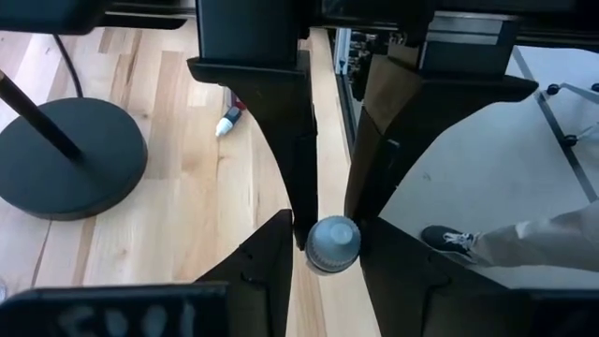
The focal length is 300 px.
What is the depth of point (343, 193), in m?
0.42
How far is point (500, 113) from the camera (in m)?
1.81
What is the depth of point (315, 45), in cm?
53.1
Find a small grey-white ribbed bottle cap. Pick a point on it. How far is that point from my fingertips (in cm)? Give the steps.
Where the fingertips would meet: at (330, 224), depth ≈ 11.0 cm
Small grey-white ribbed bottle cap: at (333, 237), depth ≈ 8.8 cm
Ahead = object depth - fingertip depth = 8.8 - 11.0 = -2.2 cm
Right of the fingertips ≈ -0.1 cm
Down from the fingertips ≈ 0.0 cm
Distance = sqrt(ahead^2 + right^2 + down^2) = sqrt((-2.2)^2 + (-0.1)^2 + 0.0^2) = 2.2 cm
